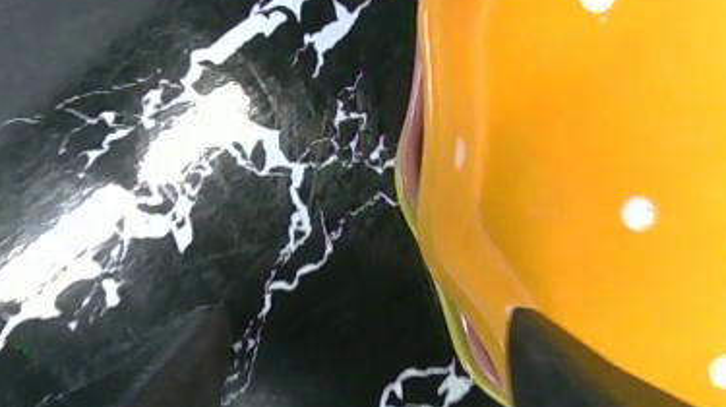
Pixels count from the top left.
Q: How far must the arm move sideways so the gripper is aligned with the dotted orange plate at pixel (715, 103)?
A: 8.0 centimetres right, more or less.
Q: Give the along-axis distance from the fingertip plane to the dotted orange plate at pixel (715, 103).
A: About 5.1 centimetres.
